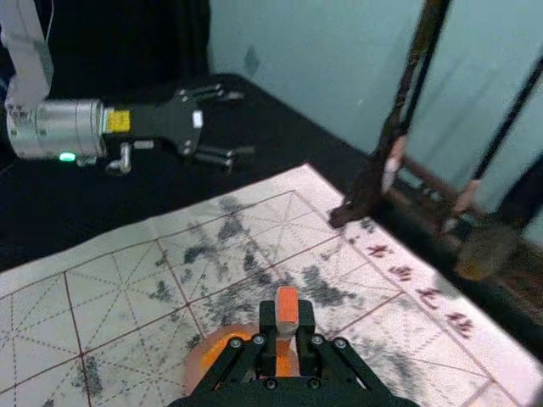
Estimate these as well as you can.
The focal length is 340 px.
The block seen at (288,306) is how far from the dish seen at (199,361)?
6.7in.
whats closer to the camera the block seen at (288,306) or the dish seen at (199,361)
The block.
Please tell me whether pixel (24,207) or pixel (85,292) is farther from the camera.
Pixel (24,207).
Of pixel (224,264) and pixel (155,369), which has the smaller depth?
Pixel (155,369).
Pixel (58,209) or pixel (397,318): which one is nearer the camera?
Pixel (397,318).
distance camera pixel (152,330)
12.1in.
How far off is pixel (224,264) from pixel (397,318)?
7.3in.
